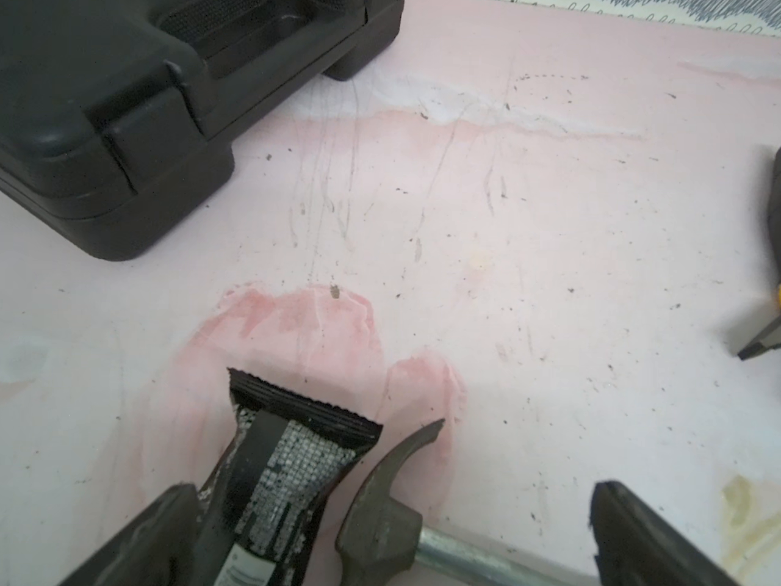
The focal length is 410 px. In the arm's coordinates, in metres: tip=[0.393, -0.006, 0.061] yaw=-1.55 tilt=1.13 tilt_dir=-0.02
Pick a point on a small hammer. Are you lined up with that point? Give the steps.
Small hammer: pixel (374, 546)
Where the gripper would land if lowered straight down: (388, 528)
Gap right in the image ≈ -0.004 m
Gap up in the image ≈ -0.004 m
Image right, in the arm's axes = (cos(yaw), sin(yaw)) = (cos(-1.55), sin(-1.55)) = (0.021, -1.000)
Image up, in the arm's axes = (-sin(yaw), cos(yaw)) = (1.000, 0.021)
Move = gap right × image right + gap up × image up = -0.004 × (0.021, -1.000) + (-0.004) × (1.000, 0.021) = (-0.004, 0.004) m
New position = tip + move = (0.393, -0.006) + (-0.004, 0.004) = (0.389, -0.002) m
Length of the move = √((-0.004)² + 0.004²) = 0.006 m
Lined up (within 0.02 m)? 0.006 < 0.02, so yes
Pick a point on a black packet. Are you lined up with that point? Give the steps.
Black packet: pixel (274, 489)
Where the gripper would land if lowered straight down: (388, 528)
Gap right in the image ≈ -0.034 m
Gap up in the image ≈ 0.009 m
Image right, in the arm's axes = (cos(yaw), sin(yaw)) = (cos(-1.55), sin(-1.55)) = (0.021, -1.000)
Image up, in the arm's axes = (-sin(yaw), cos(yaw)) = (1.000, 0.021)
Move = gap right × image right + gap up × image up = -0.034 × (0.021, -1.000) + 0.009 × (1.000, 0.021) = (0.008, 0.034) m
New position = tip + move = (0.393, -0.006) + (0.008, 0.034) = (0.401, 0.028) m
Length of the move = √(0.008² + 0.034²) = 0.035 m
Lined up (within 0.02 m)? 0.035 ≥ 0.02, so no
